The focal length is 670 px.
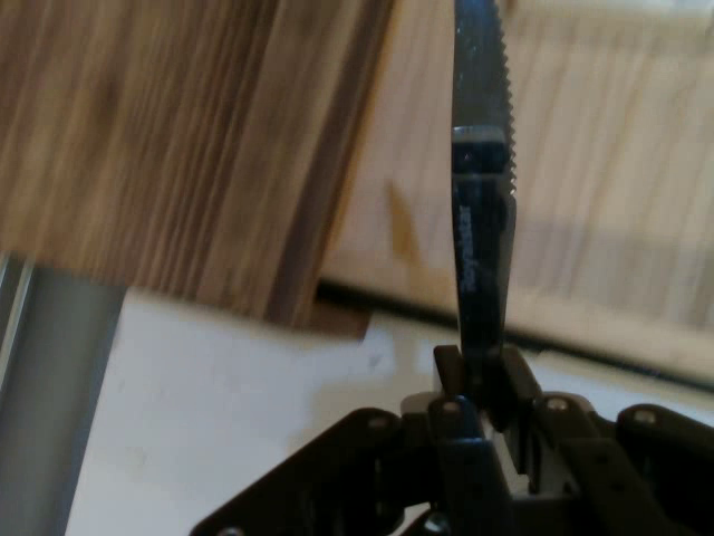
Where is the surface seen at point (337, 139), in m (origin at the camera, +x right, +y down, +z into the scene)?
(-0.009, -0.057, 0.301)

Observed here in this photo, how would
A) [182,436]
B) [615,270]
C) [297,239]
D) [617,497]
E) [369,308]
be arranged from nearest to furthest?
[617,497] → [297,239] → [369,308] → [615,270] → [182,436]

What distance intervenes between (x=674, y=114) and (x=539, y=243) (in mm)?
103

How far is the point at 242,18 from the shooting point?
1.037ft

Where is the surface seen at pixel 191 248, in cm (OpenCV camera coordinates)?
(-7.5, -0.8, 30.4)

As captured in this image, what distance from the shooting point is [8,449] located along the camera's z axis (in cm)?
47.7

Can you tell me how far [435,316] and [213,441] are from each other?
19.3 centimetres

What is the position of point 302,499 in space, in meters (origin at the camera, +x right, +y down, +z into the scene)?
(-0.009, 0.037, 0.109)

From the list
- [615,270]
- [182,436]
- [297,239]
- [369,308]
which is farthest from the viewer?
[182,436]

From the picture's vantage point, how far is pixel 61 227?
1.061 feet

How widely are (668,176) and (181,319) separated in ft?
1.02

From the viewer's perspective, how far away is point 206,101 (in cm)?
31.6

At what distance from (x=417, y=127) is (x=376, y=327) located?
0.417 feet

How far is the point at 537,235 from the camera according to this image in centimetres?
39.6

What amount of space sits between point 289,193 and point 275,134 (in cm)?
2.9

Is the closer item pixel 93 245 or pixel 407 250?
pixel 93 245

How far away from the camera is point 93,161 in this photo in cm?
32.4

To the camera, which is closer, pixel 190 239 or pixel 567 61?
pixel 190 239

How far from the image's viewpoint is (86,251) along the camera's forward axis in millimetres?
318

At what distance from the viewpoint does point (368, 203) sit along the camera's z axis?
1.391 ft

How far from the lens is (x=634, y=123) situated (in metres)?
0.39

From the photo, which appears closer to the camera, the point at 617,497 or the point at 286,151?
the point at 617,497

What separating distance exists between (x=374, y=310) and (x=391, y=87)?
16.3 centimetres
